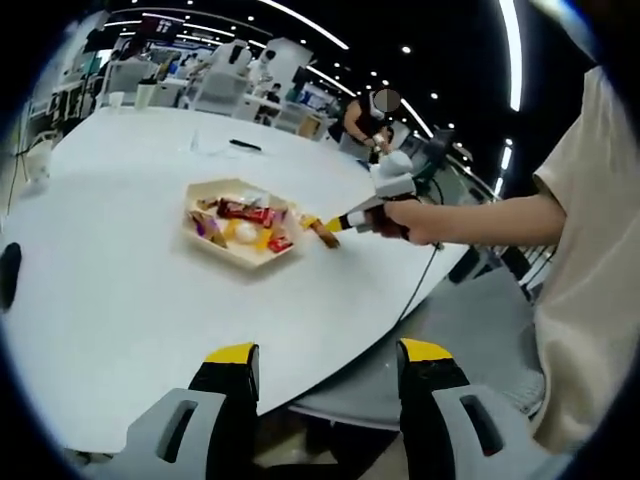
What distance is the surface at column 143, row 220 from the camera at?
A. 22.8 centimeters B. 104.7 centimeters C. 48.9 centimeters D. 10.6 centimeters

A

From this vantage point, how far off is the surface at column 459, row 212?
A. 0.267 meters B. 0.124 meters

A

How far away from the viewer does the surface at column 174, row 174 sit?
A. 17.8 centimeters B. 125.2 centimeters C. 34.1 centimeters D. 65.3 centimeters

C

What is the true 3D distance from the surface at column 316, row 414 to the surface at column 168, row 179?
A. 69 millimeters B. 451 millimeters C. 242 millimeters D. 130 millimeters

B

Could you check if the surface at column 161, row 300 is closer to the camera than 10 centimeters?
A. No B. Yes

A

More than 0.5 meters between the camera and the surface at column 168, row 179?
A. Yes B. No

B

